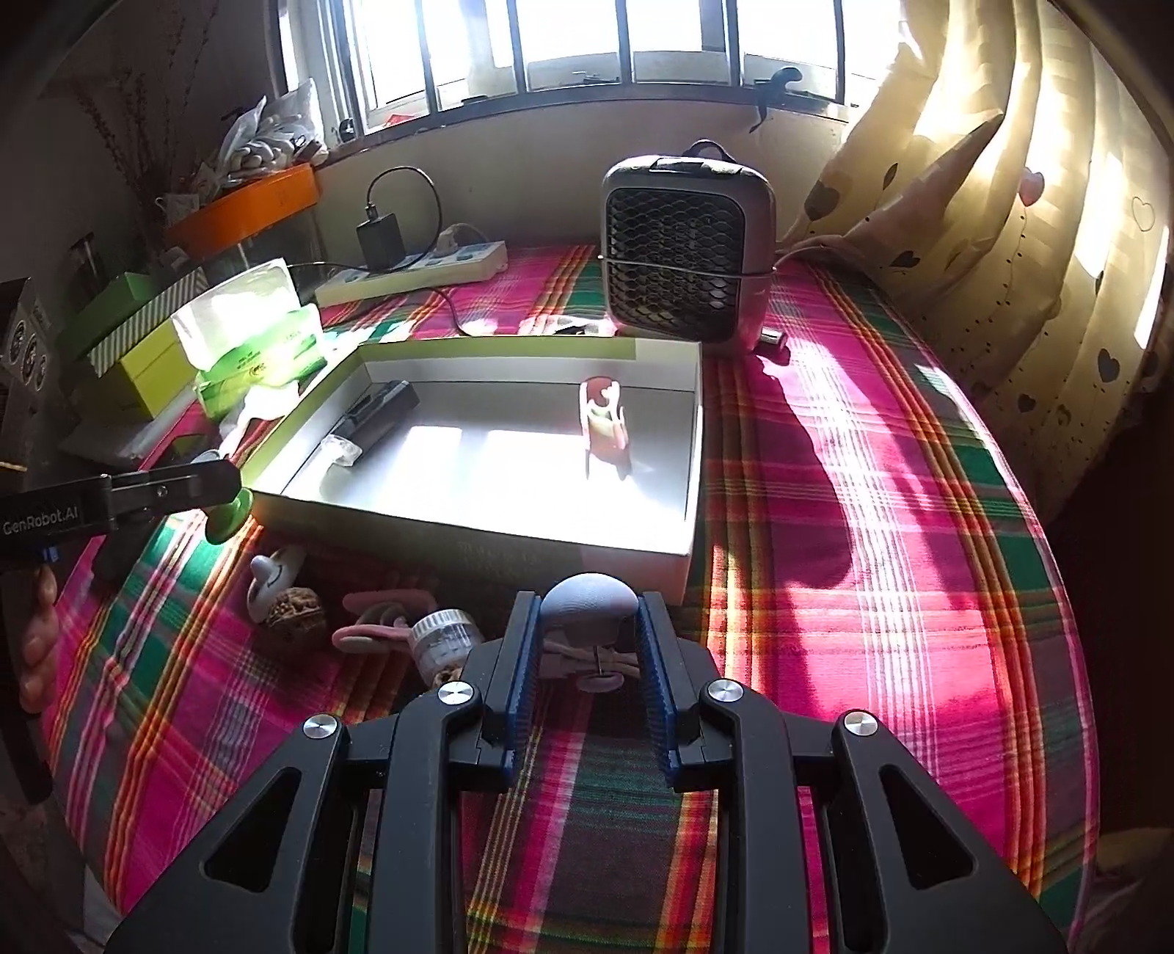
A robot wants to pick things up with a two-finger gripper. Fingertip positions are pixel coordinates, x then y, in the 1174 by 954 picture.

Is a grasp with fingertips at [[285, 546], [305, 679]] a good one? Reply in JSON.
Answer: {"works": false, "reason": "blocked"}

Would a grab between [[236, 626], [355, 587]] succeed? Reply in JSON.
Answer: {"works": true}

